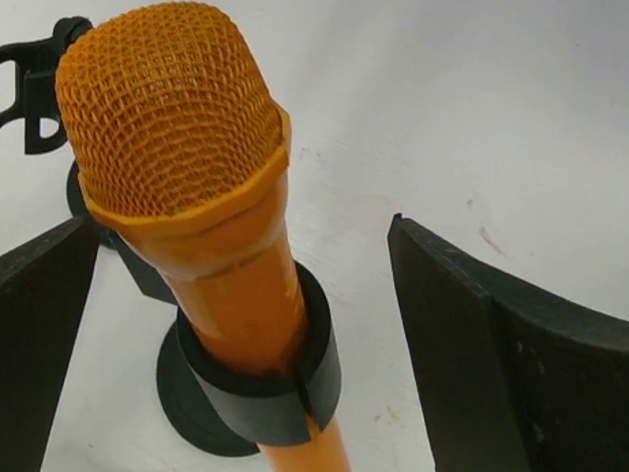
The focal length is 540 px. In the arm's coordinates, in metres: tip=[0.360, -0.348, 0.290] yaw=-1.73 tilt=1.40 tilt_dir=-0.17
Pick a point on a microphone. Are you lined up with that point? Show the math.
Microphone: at (176, 127)
Going straight down, the gripper lands at: (241, 232)
Gap right in the picture ≈ -0.012 m
Gap up in the picture ≈ -0.003 m
Picture right, in the arm's axes = (cos(yaw), sin(yaw)) = (cos(-1.73), sin(-1.73)) = (-0.159, -0.987)
Picture up, in the arm's axes = (-sin(yaw), cos(yaw)) = (0.987, -0.159)
Move = gap right × picture right + gap up × picture up = -0.012 × (-0.159, -0.987) + (-0.003) × (0.987, -0.159) = (-0.001, 0.012) m
New position = tip + move = (0.360, -0.348) + (-0.001, 0.012) = (0.359, -0.336) m
Distance to move = √((-0.001)² + 0.012²) = 0.012 m
Lined up (within 0.02 m)? 0.012 < 0.02, so yes
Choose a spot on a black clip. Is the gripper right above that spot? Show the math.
Black clip: at (37, 56)
Going straight down, the gripper lands at: (241, 232)
Gap right in the picture ≈ -0.104 m
Gap up in the picture ≈ 0.121 m
Picture right, in the arm's axes = (cos(yaw), sin(yaw)) = (cos(-1.73), sin(-1.73)) = (-0.159, -0.987)
Picture up, in the arm's axes = (-sin(yaw), cos(yaw)) = (0.987, -0.159)
Move = gap right × picture right + gap up × picture up = -0.104 × (-0.159, -0.987) + 0.121 × (0.987, -0.159) = (0.136, 0.083) m
New position = tip + move = (0.360, -0.348) + (0.136, 0.083) = (0.496, -0.265) m
Distance to move = √(0.136² + 0.083²) = 0.159 m
Lined up (within 0.02 m)? 0.159 ≥ 0.02, so no
